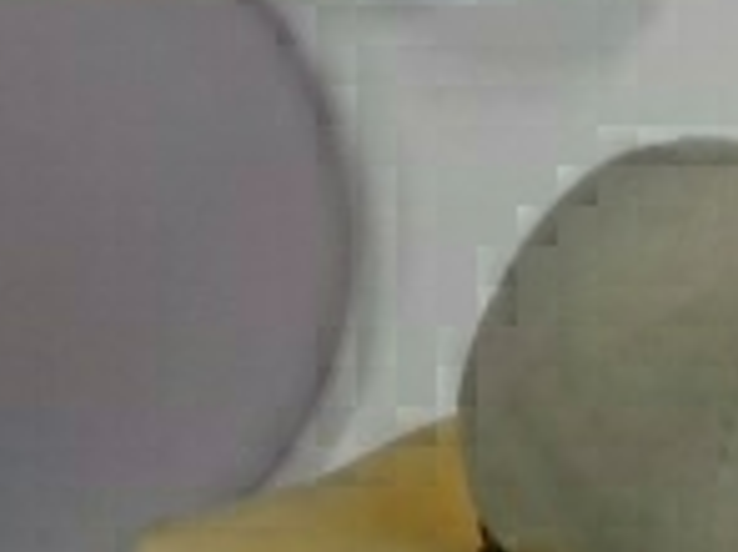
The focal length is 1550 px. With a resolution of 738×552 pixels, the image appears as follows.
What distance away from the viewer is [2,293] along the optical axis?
0.516 meters

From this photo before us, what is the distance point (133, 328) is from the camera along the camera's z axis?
0.516 metres

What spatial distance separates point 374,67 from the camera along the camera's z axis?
1.739ft

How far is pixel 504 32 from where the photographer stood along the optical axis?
0.530 metres

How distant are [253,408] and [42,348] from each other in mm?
73

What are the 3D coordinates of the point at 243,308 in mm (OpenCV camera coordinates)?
(-42, 11, 517)

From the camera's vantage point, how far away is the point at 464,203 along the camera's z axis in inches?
20.65

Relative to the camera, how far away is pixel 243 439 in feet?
1.677

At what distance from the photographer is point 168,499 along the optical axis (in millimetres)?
508

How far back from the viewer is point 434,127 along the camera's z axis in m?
0.528

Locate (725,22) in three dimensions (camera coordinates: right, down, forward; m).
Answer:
(0.121, -0.086, 0.530)

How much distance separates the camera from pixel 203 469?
51.0 cm

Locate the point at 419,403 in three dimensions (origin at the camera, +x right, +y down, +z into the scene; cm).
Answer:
(1.7, 4.3, 51.6)
